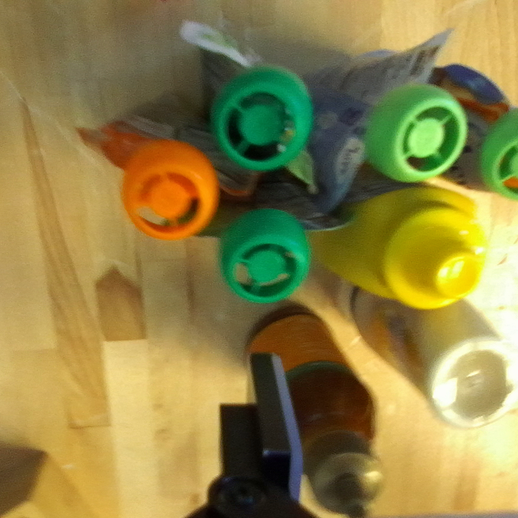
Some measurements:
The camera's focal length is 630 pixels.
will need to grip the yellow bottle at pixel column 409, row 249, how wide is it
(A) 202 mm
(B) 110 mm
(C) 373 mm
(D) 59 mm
D

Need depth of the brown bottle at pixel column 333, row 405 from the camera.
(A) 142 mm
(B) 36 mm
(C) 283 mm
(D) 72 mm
C

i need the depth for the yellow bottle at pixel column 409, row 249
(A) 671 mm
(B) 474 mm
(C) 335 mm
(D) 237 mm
D

